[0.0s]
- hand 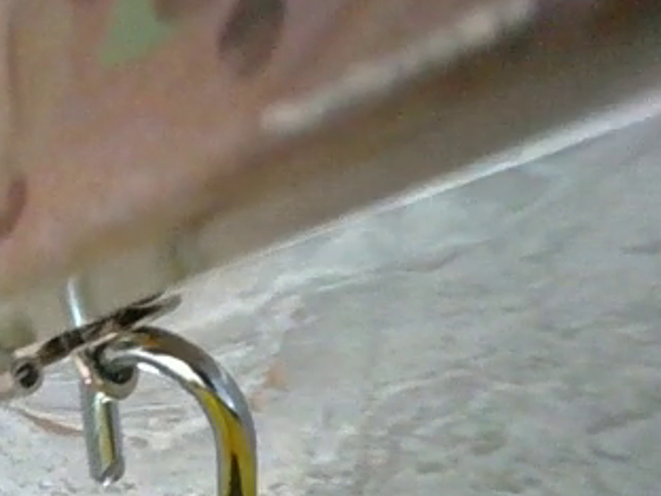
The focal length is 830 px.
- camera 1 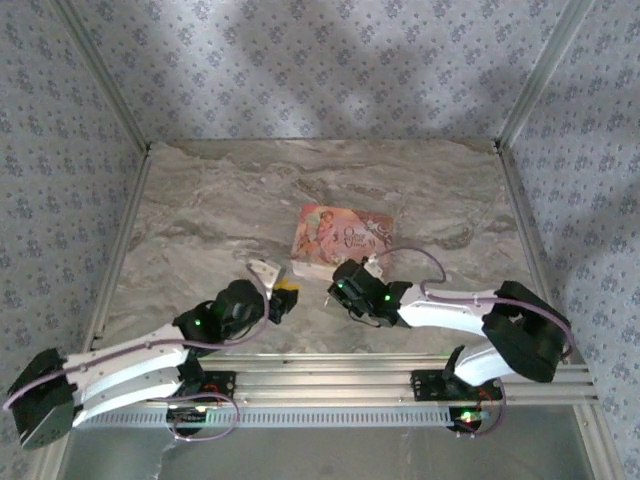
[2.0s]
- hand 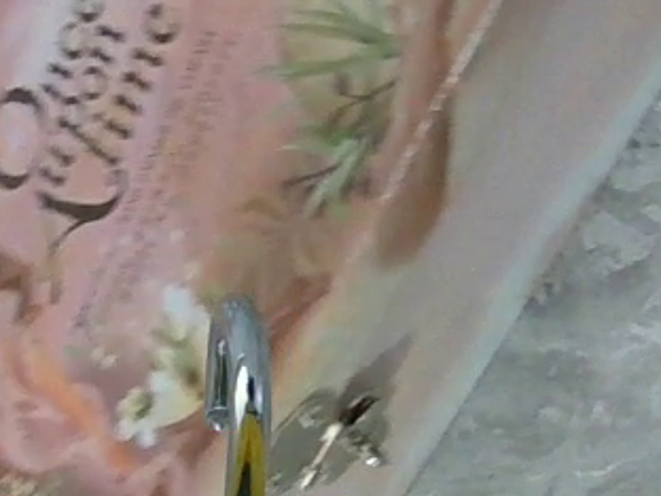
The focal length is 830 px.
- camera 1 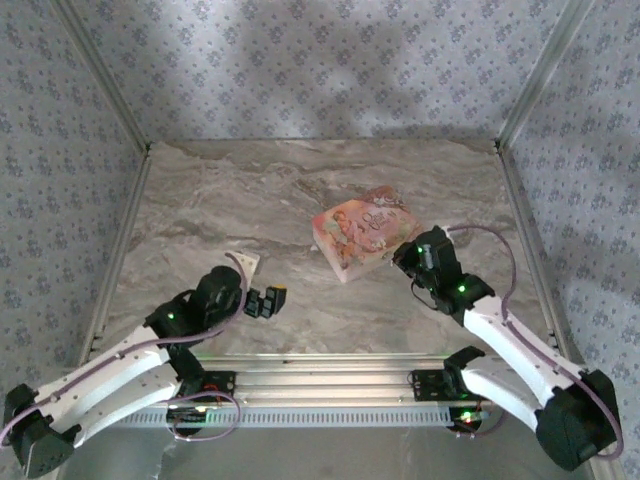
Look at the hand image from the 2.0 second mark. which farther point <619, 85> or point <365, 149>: point <619, 85>
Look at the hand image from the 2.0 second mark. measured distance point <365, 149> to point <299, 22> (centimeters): 3.0
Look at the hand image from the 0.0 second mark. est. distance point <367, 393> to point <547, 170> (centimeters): 4.5
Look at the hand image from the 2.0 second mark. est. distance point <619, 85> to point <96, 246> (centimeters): 12.4
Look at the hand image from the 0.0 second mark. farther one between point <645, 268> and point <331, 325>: point <331, 325>
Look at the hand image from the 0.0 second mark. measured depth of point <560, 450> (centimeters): 11.9
